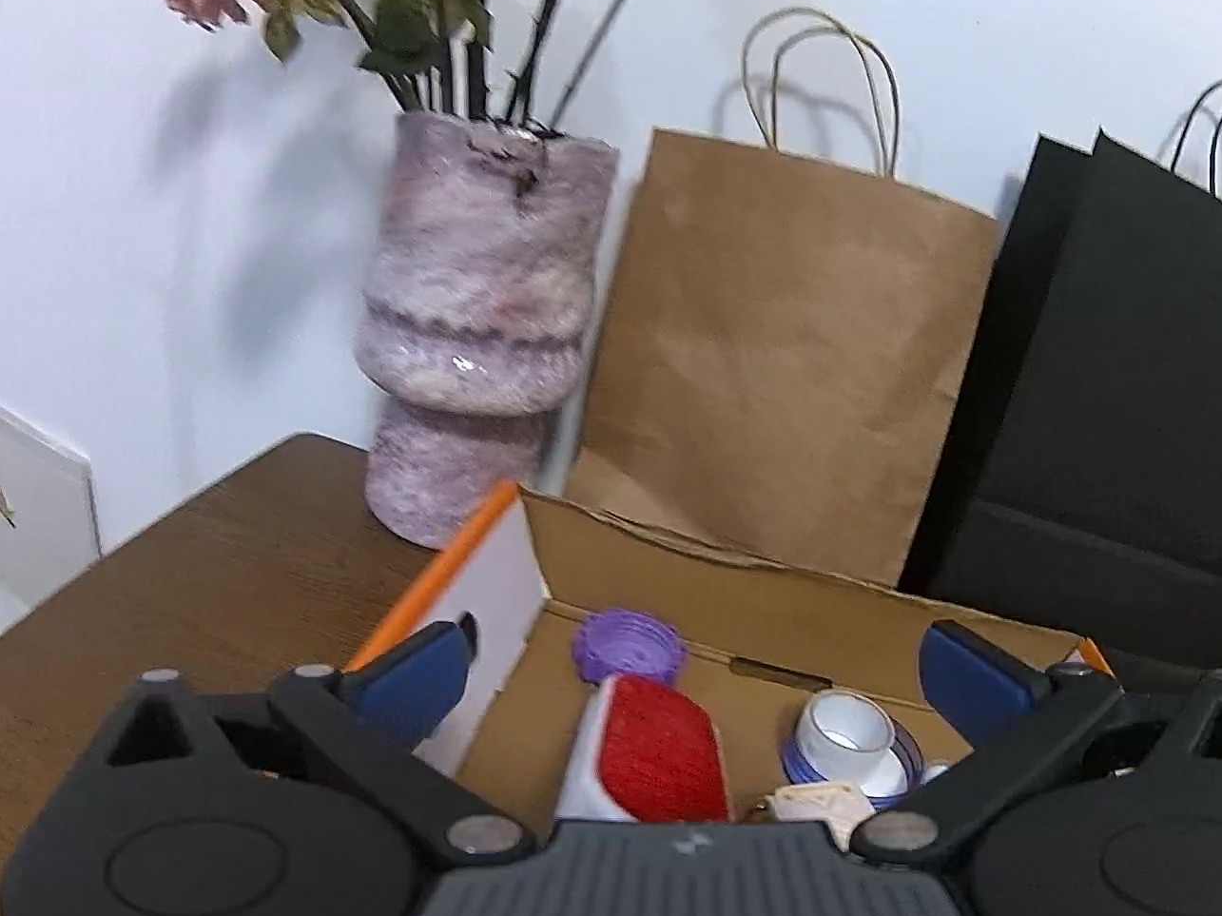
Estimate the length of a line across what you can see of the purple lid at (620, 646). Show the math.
Physical span ≈ 5.6 cm
Opposite edges: (572, 646), (687, 646)
Apparent span = 687 - 572 = 115 px
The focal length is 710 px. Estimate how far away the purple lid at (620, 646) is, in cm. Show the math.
Distance = focal length × physical span / apparent span = 710 × 5.6 / 115 = 34.6 cm
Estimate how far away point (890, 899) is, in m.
0.050
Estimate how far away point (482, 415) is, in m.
0.351
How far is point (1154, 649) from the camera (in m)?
0.353
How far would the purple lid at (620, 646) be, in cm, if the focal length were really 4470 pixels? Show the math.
Distance = focal length × physical span / apparent span = 4470 × 5.6 / 115 = 217.7 cm
